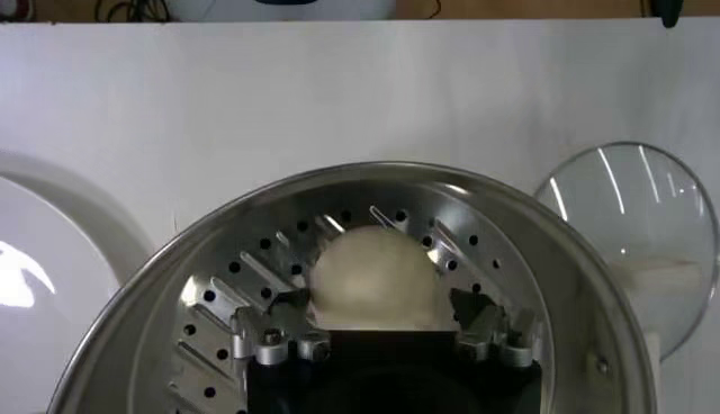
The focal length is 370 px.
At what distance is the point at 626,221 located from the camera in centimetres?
44.5

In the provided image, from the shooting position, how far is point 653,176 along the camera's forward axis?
447mm

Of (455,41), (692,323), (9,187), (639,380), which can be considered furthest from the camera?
(692,323)

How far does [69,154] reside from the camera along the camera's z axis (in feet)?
1.079

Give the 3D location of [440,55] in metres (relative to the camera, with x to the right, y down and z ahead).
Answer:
(0.082, -0.163, 0.393)

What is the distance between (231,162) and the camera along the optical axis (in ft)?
1.170

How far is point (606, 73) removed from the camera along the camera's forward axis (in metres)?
0.429

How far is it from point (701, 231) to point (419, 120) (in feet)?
1.289

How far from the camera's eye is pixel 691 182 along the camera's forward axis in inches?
17.93

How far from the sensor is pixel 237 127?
35.6 cm

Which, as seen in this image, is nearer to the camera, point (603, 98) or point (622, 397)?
point (622, 397)

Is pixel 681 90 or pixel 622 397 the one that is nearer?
pixel 622 397

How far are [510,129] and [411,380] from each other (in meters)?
0.350

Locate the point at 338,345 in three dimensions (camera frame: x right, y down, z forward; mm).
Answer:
(-11, 58, 154)

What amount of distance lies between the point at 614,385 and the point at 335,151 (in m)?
0.289

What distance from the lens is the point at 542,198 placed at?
0.424 meters

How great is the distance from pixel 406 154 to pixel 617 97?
0.270 m

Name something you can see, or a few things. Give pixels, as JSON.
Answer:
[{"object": "perforated tray", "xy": [226, 295]}]
